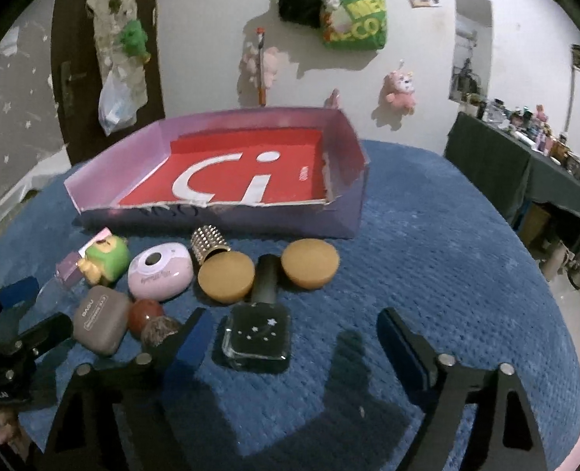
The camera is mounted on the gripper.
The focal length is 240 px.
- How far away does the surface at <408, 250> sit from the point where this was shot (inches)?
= 7.1
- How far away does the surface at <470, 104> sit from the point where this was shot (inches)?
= 37.5
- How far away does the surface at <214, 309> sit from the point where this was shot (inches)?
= 5.6
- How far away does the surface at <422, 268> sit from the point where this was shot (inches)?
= 6.5
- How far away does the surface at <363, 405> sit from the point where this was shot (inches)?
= 3.7
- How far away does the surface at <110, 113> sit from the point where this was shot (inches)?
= 28.5
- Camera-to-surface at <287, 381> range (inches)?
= 4.2
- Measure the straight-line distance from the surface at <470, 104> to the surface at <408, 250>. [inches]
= 58.3
